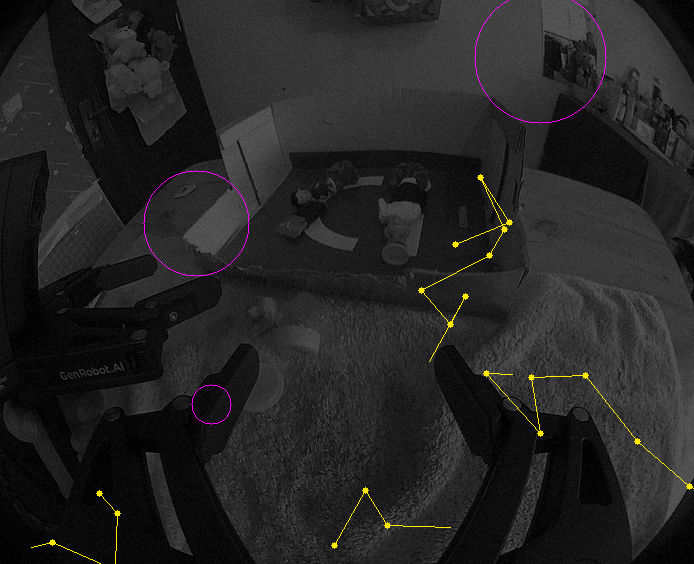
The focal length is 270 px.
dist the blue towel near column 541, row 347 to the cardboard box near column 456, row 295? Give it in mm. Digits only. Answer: 81
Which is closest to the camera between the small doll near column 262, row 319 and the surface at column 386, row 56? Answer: small doll near column 262, row 319
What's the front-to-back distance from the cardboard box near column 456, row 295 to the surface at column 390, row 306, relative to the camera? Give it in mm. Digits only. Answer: 35
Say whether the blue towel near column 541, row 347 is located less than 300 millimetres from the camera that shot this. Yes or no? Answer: Yes.
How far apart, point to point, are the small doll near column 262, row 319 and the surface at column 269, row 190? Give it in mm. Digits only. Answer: 208
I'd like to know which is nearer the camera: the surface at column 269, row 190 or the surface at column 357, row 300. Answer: surface at column 357, row 300
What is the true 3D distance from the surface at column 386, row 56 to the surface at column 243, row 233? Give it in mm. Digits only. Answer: 1089
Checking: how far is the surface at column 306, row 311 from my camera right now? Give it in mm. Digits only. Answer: 177
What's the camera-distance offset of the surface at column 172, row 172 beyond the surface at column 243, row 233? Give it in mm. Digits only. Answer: 842
